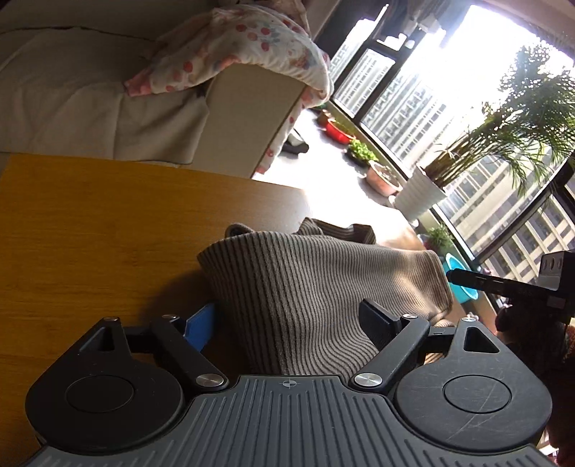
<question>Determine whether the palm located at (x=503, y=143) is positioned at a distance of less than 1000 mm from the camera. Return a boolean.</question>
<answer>false</answer>
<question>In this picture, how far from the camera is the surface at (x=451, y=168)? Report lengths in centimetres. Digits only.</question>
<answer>160.8</answer>
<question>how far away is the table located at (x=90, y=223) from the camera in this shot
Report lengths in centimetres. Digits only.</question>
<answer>15.6</answer>
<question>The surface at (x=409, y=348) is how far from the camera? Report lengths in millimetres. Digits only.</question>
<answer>75</answer>
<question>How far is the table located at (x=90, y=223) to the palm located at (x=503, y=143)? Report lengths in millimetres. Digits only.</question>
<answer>2155</answer>
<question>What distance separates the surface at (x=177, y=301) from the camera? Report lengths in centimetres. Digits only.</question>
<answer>16.1</answer>
